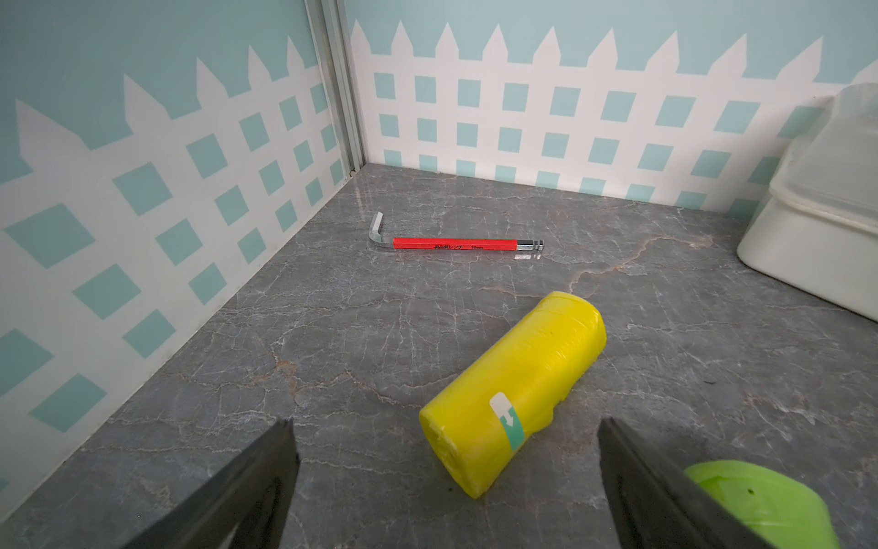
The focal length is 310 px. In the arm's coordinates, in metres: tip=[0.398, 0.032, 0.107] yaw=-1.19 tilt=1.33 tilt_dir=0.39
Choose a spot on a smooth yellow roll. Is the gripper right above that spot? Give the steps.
Smooth yellow roll: at (495, 405)
Where the gripper would land: (445, 526)
Error right in the image ≈ 0.027 m
Error up in the image ≈ 0.039 m
Image right, in the arm's axes = (cos(yaw), sin(yaw)) = (cos(-1.19), sin(-1.19)) = (0.372, -0.928)
Image up, in the arm's axes = (-sin(yaw), cos(yaw)) = (0.928, 0.372)
Move = error right × image right + error up × image up = 0.027 × (0.372, -0.928) + 0.039 × (0.928, 0.372) = (0.046, -0.011) m
Goal = tip + move = (0.398, 0.032) + (0.046, -0.011) = (0.444, 0.021) m
Distance to move = √(0.046² + (-0.011)²) = 0.047 m
Lined up (within 0.02 m)? 0.047 ≥ 0.02, so no
